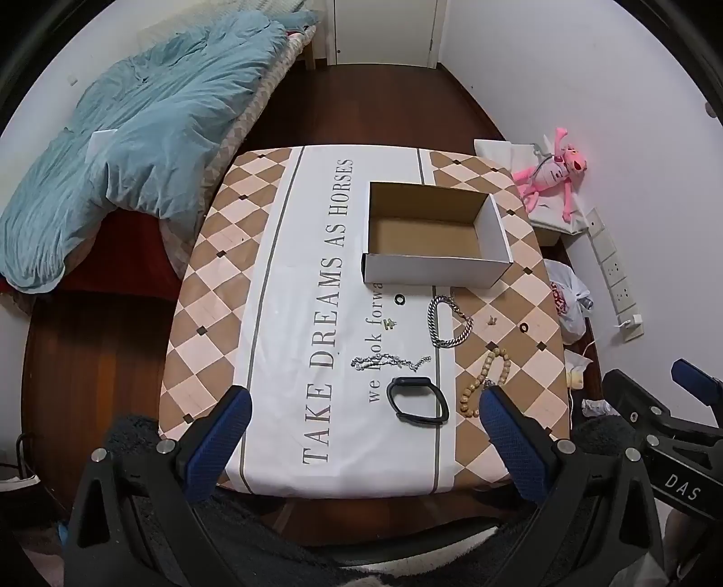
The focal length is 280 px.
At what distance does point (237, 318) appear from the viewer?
0.336m

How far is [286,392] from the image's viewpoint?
0.302 metres

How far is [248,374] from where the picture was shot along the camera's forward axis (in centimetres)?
30.9

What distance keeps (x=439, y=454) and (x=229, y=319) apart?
1.014 feet

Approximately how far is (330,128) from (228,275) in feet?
4.008

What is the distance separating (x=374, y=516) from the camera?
58.8 centimetres

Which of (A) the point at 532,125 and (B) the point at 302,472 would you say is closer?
(B) the point at 302,472

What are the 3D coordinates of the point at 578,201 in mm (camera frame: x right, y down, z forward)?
(761, -369, 702)

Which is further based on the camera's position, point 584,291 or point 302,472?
point 584,291

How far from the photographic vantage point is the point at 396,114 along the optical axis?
4.239 feet

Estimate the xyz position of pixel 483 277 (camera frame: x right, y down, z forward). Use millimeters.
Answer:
(156, -37, 331)

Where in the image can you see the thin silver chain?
[388, 360]

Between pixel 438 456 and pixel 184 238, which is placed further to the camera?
pixel 184 238

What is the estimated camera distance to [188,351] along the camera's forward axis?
31.6 cm

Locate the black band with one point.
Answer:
(417,402)

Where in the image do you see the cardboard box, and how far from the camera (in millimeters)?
[433, 271], 322 millimeters

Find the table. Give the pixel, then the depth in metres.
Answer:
(280, 253), 0.375 metres

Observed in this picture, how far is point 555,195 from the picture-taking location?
767 mm

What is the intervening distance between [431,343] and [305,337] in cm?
15.3

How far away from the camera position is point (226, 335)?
326 millimetres

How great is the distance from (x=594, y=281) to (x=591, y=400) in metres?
0.397
